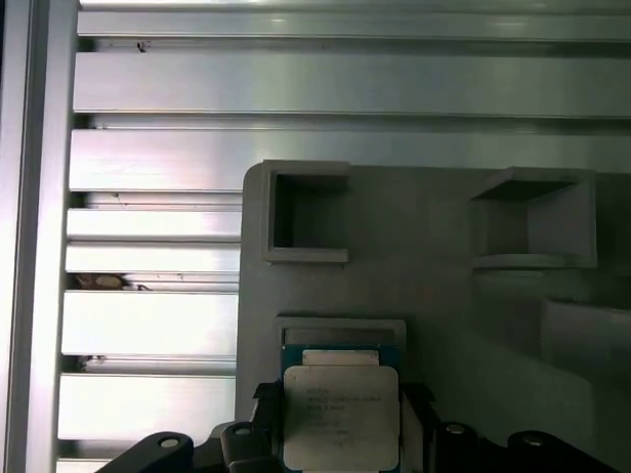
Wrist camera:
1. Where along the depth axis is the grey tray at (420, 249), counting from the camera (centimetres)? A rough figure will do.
19 centimetres from the camera.
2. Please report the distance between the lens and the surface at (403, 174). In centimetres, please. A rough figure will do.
The depth is 19 centimetres.
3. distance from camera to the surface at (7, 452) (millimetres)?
Around 189 millimetres.
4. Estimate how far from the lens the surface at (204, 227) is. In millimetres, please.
Roughly 197 millimetres.
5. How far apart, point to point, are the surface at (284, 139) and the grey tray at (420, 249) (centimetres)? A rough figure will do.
Best guess: 8 centimetres.
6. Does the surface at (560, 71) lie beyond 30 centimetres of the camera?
No.
